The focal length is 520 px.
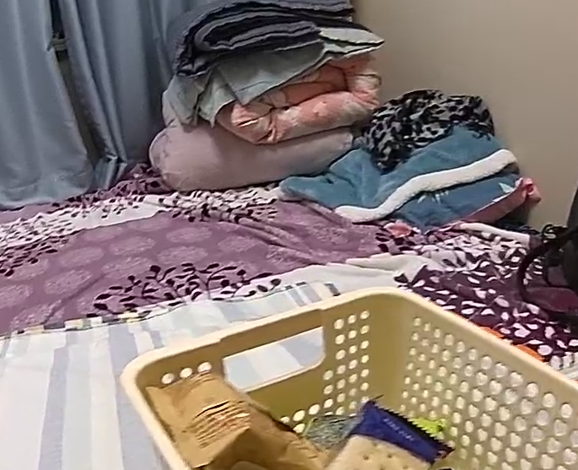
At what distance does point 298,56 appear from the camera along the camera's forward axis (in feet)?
4.363

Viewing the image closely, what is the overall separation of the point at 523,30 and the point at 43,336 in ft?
3.985

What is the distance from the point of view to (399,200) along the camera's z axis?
1.172 m

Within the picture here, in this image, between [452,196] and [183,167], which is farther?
[183,167]

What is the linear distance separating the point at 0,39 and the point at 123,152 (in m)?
0.538

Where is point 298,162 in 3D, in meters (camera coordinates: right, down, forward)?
(0.028, -0.201, 1.430)

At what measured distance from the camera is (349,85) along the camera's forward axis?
1.432 meters

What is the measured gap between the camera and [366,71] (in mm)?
1412

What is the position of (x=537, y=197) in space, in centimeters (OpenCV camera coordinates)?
(60.7, -11.1, 117.2)

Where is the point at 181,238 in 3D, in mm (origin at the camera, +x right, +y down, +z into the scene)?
(-229, 5, 1104)

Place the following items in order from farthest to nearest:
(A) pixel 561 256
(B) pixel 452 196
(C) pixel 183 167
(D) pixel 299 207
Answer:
(C) pixel 183 167 → (D) pixel 299 207 → (B) pixel 452 196 → (A) pixel 561 256

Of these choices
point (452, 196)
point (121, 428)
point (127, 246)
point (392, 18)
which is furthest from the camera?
point (392, 18)

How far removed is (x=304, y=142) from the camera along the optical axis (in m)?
1.419

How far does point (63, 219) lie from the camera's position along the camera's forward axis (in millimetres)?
1273

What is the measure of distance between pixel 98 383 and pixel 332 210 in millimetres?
843

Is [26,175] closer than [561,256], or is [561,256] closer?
[561,256]

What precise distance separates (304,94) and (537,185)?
650mm

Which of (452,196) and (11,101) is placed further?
(11,101)

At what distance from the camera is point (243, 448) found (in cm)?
20.9

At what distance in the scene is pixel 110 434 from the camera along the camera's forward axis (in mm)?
362

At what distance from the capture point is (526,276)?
897 millimetres

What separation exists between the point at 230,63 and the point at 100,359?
0.995 metres

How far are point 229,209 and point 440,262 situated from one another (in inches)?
19.88
